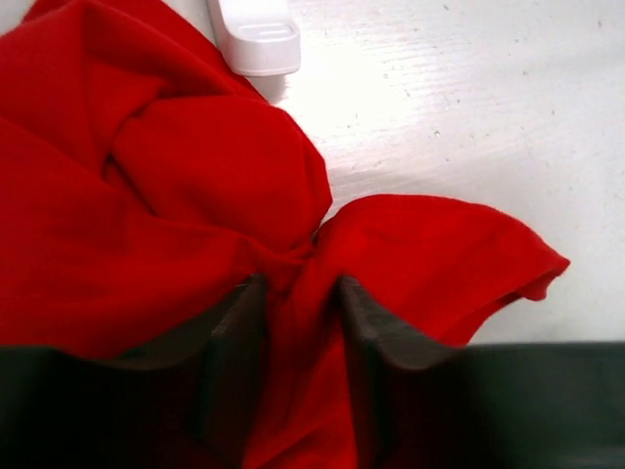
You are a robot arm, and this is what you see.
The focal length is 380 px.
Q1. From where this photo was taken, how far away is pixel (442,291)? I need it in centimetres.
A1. 16.1 centimetres.

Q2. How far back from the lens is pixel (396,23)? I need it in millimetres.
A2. 188 millimetres.

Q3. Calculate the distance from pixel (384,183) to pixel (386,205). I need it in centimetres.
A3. 3.2 centimetres.

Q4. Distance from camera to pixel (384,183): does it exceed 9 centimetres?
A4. Yes.

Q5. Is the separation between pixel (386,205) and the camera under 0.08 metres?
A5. No.

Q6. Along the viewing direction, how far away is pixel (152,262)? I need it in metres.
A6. 0.121 metres.

